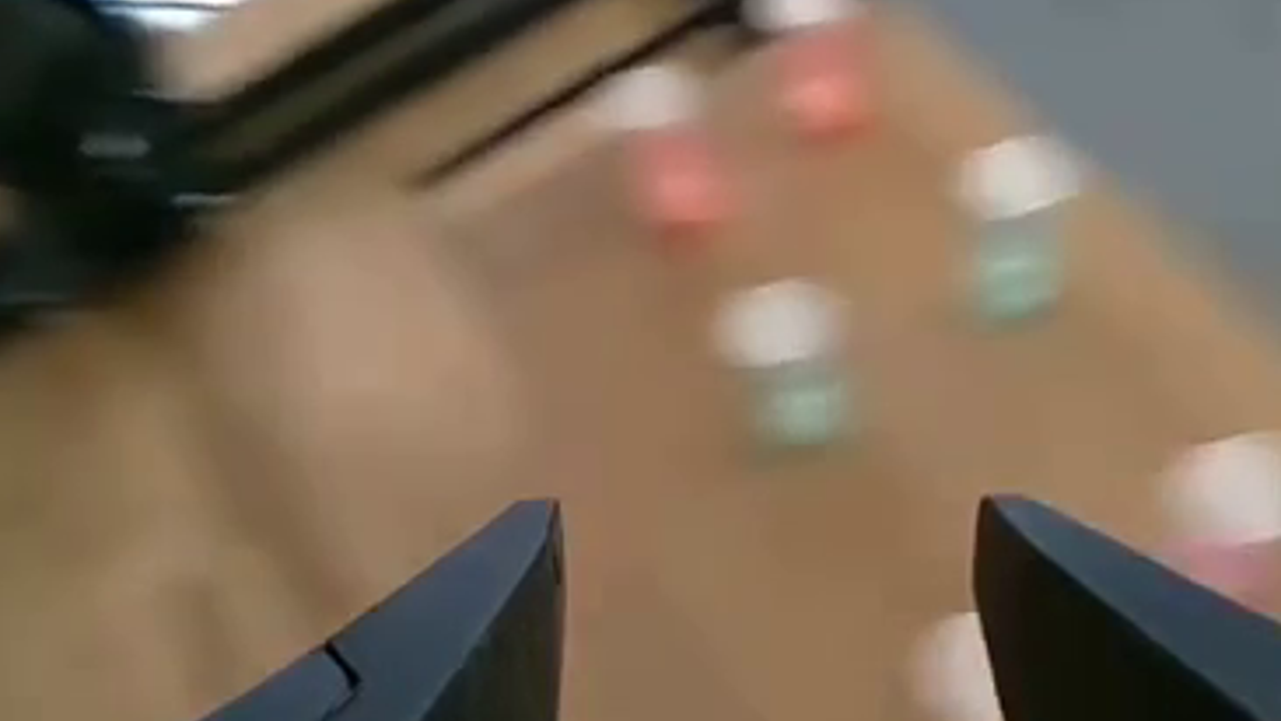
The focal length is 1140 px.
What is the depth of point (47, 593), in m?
0.56
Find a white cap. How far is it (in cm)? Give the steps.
Location: (1020, 173)
Opposite edges: (959, 191), (1071, 163)
Span in pixels = √((1071 − 959)² + (191 − 163)²) = 115 px
Actual span ≈ 3.2 cm
Depth = focal length × actual span / span in pixels = 1140 × 3.2 / 115 = 31.7 cm
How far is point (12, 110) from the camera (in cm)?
57.1
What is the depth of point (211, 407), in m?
0.61
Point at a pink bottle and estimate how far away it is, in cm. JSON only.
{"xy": [803, 8], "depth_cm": 37.5}
